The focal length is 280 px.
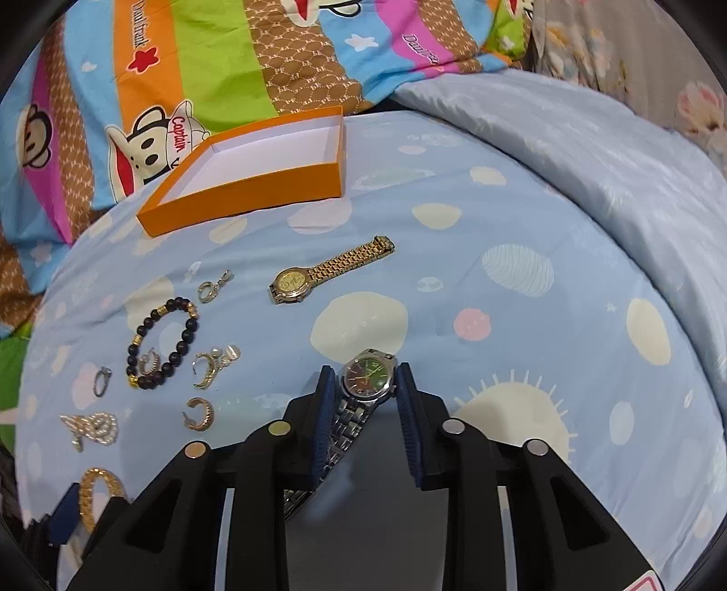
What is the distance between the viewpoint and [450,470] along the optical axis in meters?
0.065

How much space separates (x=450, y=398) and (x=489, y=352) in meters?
0.031

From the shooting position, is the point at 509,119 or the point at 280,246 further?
the point at 509,119

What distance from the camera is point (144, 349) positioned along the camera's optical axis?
14.6cm

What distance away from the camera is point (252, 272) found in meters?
0.174

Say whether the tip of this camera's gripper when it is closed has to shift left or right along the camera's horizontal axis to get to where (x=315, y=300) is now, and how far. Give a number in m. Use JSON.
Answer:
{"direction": "left", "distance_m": 0.029}

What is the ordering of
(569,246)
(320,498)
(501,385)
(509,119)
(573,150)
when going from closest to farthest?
(320,498) < (501,385) < (569,246) < (573,150) < (509,119)

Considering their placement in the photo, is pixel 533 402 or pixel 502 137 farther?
pixel 502 137

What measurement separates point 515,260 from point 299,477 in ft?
0.550

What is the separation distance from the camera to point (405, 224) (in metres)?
0.188

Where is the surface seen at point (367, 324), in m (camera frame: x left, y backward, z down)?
(-0.002, -0.144, 0.009)

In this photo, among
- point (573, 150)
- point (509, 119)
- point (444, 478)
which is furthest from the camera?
point (509, 119)

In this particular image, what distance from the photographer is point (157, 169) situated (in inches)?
13.47

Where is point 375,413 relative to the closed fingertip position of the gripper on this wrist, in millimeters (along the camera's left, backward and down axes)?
(-4, 12, 10)

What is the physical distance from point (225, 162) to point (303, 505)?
0.375 meters

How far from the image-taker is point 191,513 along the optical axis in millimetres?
42

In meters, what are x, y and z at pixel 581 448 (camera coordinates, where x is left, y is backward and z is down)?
(-0.104, -0.092, 0.068)

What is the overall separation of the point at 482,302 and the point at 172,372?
182mm

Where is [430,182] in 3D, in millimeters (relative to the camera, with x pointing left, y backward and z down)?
(-55, -219, -104)

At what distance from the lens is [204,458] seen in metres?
0.061

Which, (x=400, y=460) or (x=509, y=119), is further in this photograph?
(x=509, y=119)

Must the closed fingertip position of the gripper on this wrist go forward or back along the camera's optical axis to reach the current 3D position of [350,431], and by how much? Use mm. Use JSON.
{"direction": "back", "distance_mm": 20}

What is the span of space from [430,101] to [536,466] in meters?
0.431

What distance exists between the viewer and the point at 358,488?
3.87 inches

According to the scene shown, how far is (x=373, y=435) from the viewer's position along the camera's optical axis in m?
0.111

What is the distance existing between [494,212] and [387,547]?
0.220 m

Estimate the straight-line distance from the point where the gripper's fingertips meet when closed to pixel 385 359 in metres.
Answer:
0.017
